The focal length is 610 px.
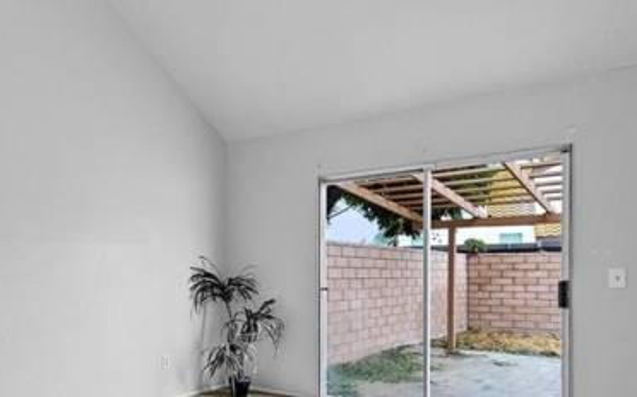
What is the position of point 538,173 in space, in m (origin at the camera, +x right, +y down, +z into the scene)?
(1.39, -0.13, 4.41)

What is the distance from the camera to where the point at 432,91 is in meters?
4.60

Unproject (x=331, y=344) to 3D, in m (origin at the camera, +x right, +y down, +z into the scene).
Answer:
(0.09, 1.23, 5.06)

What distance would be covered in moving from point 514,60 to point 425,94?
0.63m

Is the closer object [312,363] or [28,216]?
[28,216]

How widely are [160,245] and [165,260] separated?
135 millimetres

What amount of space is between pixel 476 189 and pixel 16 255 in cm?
321

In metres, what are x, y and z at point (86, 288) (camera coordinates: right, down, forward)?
(-1.63, 0.63, 4.03)

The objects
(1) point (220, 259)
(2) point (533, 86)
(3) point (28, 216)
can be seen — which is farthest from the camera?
(1) point (220, 259)

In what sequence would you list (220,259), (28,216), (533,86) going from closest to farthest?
1. (28,216)
2. (533,86)
3. (220,259)

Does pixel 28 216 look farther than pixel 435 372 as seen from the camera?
No

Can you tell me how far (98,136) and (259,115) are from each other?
1446 millimetres

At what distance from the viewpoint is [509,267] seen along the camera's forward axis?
14.9 feet

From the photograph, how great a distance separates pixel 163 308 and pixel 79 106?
1671mm

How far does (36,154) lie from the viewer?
3772 millimetres

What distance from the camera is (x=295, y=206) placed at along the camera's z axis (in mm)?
5208

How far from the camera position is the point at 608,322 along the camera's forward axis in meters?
4.00

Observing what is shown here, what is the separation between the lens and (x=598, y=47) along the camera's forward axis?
4.05m

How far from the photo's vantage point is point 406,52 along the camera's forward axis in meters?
4.33

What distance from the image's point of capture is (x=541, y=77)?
4.32m

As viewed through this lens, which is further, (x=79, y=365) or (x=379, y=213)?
(x=379, y=213)

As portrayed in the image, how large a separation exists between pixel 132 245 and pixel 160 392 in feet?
3.93

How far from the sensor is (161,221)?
4.76 meters
